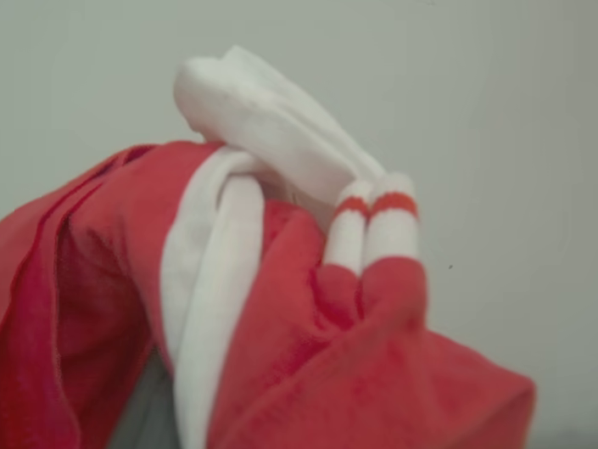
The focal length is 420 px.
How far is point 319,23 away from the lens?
411 mm

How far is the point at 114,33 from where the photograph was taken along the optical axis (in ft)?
1.16

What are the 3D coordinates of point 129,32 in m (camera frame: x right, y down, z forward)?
(-0.151, -0.171, 0.357)

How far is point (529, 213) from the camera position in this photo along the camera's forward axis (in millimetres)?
537

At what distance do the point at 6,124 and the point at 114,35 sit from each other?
124 mm

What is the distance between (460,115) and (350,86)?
0.13m

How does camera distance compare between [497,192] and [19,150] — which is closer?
[19,150]

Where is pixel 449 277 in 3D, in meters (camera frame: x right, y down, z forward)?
(0.171, 0.062, 0.514)

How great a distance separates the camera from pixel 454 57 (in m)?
0.46

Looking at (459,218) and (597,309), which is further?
(597,309)

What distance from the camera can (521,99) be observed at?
498 millimetres

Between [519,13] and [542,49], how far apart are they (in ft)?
0.16

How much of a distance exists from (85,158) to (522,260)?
519 mm

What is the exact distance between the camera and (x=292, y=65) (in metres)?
0.41

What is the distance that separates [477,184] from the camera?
0.50m

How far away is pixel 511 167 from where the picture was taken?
512 mm

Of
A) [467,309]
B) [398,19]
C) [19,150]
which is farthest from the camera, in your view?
[467,309]
